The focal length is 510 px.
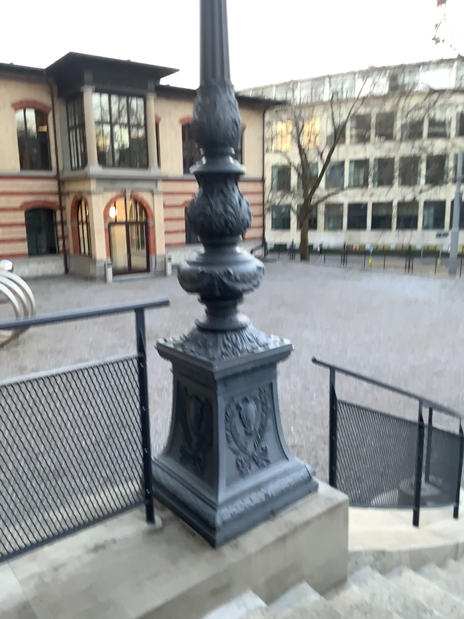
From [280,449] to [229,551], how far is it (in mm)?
533

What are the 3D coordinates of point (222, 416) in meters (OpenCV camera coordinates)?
(-0.04, 0.50, 2.24)

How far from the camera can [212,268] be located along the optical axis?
2152 millimetres

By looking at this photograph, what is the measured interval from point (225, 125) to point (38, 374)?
1227 mm

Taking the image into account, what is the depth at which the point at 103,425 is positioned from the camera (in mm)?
2088

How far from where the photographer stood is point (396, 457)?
340cm

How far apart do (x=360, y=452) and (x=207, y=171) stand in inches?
77.6

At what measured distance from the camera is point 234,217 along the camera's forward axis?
2133 millimetres

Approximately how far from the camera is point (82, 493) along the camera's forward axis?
209cm

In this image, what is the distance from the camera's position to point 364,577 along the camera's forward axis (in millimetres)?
2678

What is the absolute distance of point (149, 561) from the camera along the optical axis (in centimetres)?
206

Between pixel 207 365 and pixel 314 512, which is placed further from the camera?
pixel 314 512

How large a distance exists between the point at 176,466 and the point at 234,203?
1.24m

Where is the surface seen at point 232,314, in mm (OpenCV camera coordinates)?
(5, 51, 2256)

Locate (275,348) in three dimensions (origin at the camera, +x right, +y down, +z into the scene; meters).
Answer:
(0.20, 0.20, 2.29)

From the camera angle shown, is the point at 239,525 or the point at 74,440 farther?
the point at 239,525

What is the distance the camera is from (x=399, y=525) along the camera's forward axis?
11.4ft

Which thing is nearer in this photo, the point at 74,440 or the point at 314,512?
the point at 74,440

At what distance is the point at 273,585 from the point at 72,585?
0.86 metres

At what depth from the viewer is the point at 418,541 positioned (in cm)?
336

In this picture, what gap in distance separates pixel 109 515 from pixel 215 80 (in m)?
1.93
